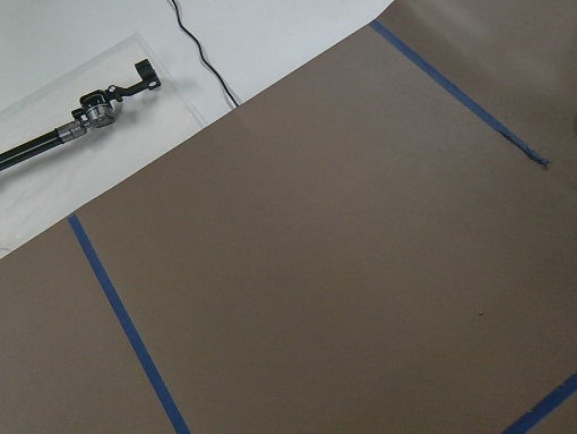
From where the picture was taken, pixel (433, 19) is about sixty centimetres away.
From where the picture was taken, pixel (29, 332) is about fifty centimetres away.
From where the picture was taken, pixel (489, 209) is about forty-nine centimetres away.
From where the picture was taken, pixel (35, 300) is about fifty-one centimetres away.
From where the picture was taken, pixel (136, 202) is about fifty-five centimetres away.
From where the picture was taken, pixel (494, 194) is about fifty centimetres away.
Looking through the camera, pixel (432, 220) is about fifty centimetres away.
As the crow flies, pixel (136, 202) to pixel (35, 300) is fourteen centimetres.
